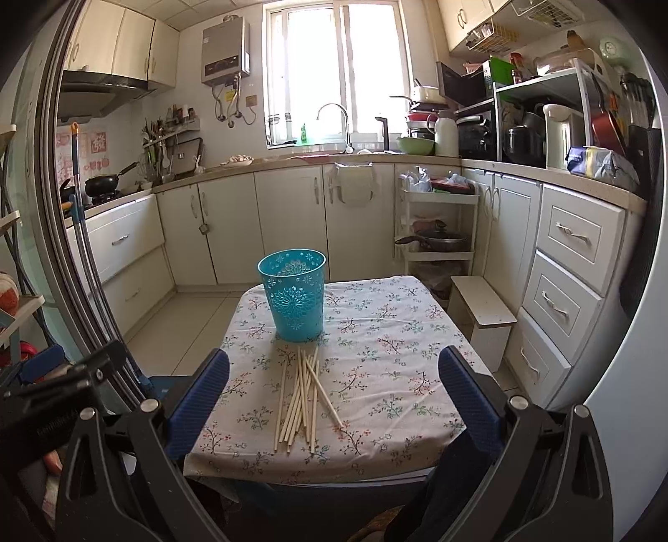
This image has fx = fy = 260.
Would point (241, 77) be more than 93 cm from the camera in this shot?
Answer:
yep
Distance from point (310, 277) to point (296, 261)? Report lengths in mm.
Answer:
112 mm
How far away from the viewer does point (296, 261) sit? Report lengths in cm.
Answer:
54.2 cm
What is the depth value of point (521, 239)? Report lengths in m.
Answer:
0.728 m
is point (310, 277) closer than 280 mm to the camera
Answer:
nope
